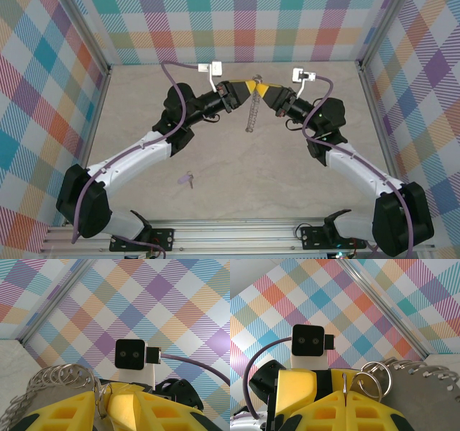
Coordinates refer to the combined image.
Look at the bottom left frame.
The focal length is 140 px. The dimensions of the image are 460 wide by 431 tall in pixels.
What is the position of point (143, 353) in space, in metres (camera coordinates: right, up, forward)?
(0.040, -0.011, 0.184)

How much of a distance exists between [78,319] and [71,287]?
0.161 m

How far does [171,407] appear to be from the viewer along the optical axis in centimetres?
6.9

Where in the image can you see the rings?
(64, 376)

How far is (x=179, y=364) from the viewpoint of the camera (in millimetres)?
622

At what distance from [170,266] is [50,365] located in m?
0.754

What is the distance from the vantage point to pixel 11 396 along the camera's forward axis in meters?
0.459

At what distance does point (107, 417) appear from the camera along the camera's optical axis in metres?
0.099

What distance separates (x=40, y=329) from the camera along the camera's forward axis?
755 millimetres

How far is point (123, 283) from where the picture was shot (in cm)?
65.7

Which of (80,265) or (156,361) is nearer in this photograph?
(156,361)

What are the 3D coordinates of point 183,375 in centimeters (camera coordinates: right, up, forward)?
(31.0, -13.2, 62.1)

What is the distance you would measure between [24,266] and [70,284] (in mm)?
224

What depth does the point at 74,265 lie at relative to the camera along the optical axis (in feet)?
2.136

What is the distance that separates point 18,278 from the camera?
1.634ft

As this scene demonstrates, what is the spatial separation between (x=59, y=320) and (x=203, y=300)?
0.677m

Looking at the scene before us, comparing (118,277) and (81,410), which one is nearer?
(81,410)

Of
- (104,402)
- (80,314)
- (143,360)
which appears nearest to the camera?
(104,402)
